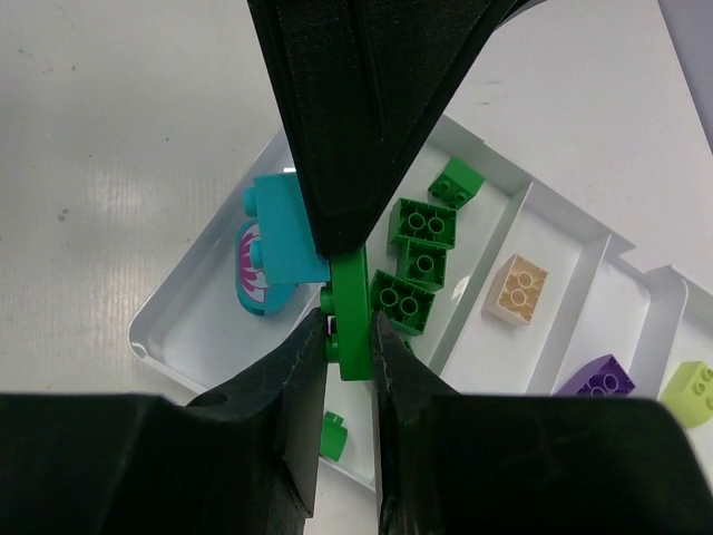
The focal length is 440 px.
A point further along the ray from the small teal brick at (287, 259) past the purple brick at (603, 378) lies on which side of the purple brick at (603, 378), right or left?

right

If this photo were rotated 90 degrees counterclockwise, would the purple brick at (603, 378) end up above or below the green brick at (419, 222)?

above

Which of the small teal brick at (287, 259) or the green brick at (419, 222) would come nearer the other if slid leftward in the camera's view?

the green brick

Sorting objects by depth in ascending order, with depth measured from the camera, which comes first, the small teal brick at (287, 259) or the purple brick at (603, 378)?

the small teal brick

